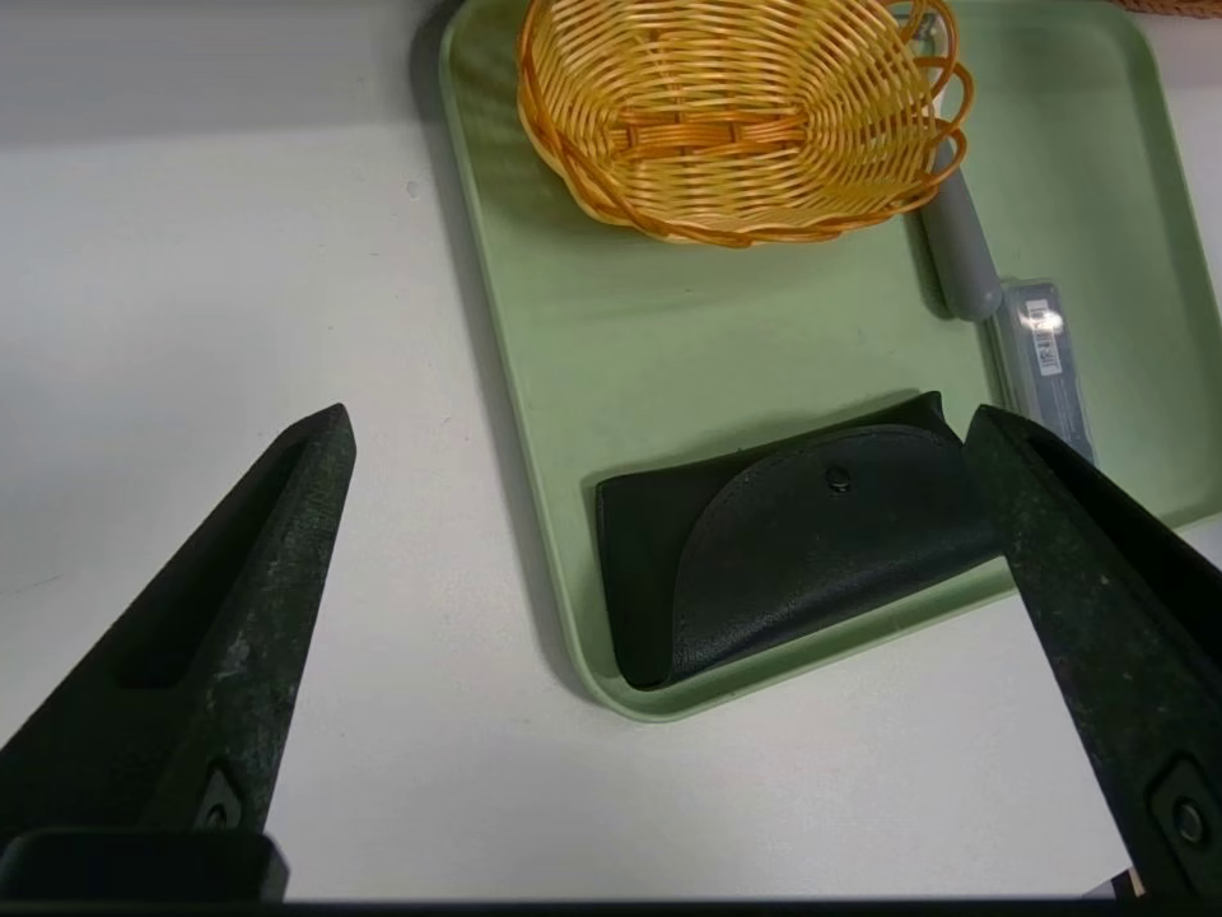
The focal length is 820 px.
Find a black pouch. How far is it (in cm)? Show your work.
Pixel: (772, 539)
Endpoints: (752, 448), (816, 629)
Size in the image = sqrt((816 - 752)**2 + (629 - 448)**2) = 192 px
Physical size ~ 6.6 cm
Depth = focal length * physical size / size in the image = 820 * 6.6 / 192 = 28.2 cm
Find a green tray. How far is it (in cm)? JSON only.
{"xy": [691, 352], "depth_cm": 31.5}
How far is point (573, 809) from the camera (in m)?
0.282
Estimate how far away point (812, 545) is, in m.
0.281
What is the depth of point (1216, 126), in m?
0.447
